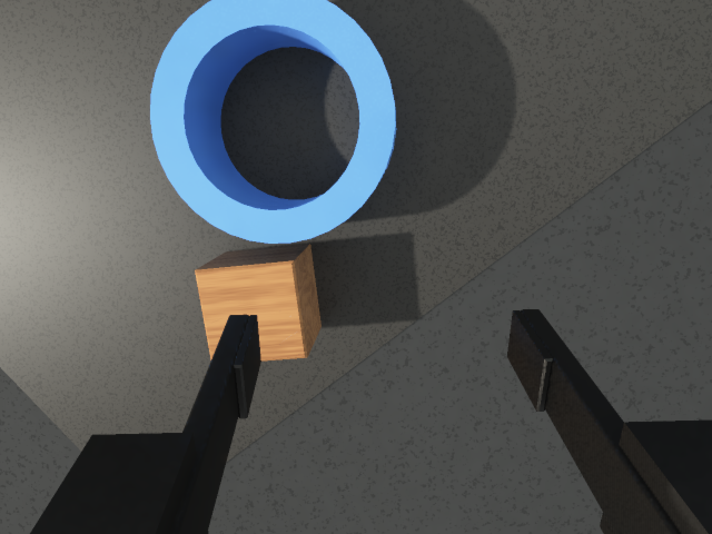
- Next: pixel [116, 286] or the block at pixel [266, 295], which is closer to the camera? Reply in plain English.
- Measured from the camera, the closer of pixel [116, 286] and the block at pixel [266, 295] is the block at pixel [266, 295].
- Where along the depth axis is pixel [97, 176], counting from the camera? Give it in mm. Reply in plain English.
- In camera coordinates, pixel [97, 176] has a depth of 287 millimeters.
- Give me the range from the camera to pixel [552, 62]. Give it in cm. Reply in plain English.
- The distance between the lens and pixel [552, 62] is 25.6 centimeters.
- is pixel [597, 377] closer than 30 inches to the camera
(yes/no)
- yes
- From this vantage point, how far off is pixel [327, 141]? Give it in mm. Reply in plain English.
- Looking through the camera, pixel [327, 141] is about 273 millimeters away.
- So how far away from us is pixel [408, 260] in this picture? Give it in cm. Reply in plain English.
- The estimated depth of pixel [408, 260] from the camera is 28.3 centimeters.
